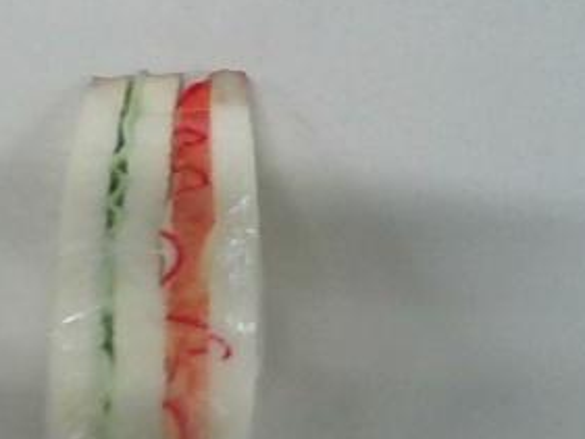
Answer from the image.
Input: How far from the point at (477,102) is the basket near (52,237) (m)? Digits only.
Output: can't see any basket
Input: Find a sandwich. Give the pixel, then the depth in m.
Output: (155,371), 0.173 m
